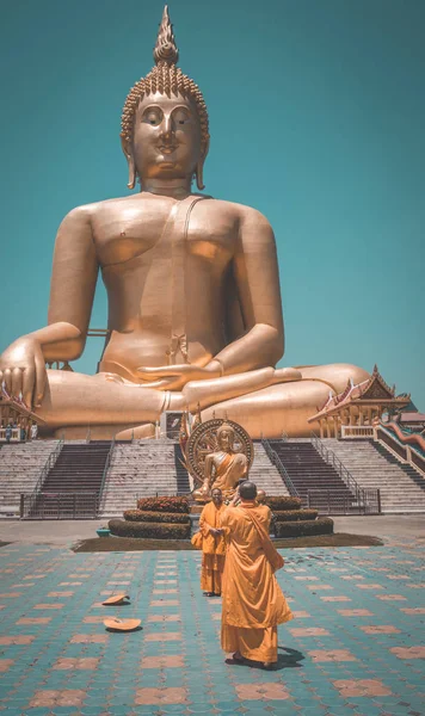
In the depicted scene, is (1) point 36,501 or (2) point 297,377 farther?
(2) point 297,377

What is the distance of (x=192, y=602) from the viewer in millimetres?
6551

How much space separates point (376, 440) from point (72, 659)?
1727cm

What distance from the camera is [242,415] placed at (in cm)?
2141

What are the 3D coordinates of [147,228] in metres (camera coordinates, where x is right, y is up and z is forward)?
(-2.27, 4.52, 24.17)

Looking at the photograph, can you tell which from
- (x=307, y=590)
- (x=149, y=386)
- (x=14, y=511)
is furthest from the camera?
(x=149, y=386)

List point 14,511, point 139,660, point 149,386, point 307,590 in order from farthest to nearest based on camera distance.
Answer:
point 149,386, point 14,511, point 307,590, point 139,660

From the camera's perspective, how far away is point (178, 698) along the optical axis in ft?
12.6

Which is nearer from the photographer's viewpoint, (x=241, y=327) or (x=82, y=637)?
(x=82, y=637)

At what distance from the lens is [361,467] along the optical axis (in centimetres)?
1842

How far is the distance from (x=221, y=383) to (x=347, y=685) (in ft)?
58.8

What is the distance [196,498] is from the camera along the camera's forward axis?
11.6 meters

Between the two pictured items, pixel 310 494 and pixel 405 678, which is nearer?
pixel 405 678

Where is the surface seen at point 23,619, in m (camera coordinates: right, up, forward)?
(-1.59, -2.20, 5.81)

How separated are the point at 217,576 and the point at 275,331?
17.7 meters

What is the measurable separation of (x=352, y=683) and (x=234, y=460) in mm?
4461

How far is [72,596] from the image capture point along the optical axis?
680cm

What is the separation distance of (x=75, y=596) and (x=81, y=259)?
18.7m

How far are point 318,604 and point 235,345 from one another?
1736cm

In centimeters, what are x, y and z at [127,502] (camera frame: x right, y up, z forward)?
(-193, -329, 1569)

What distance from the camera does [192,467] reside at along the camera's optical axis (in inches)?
517

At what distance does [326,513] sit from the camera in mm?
15570

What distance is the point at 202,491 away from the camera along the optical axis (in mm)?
10125
